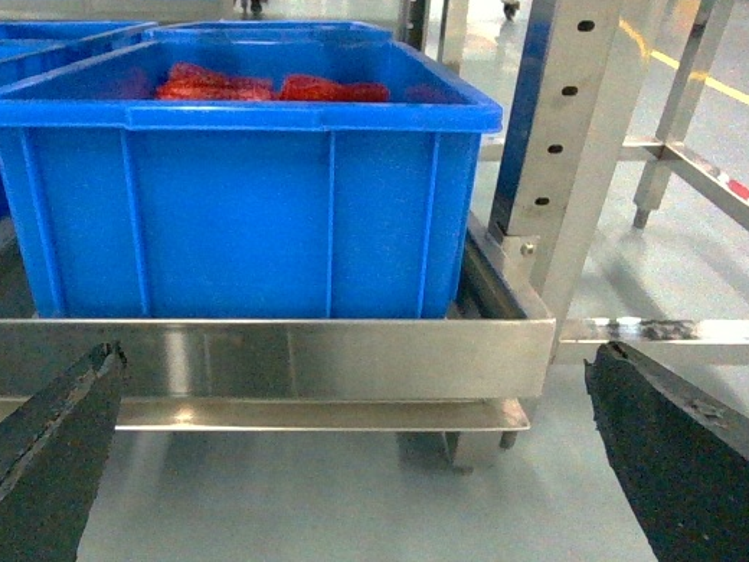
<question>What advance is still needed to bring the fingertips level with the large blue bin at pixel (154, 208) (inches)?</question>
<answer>10.6 in from the fingertips.</answer>
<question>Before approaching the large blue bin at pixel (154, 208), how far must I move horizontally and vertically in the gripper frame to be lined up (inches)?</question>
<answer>Move the gripper 4.4 in left and 4.5 in down.</answer>
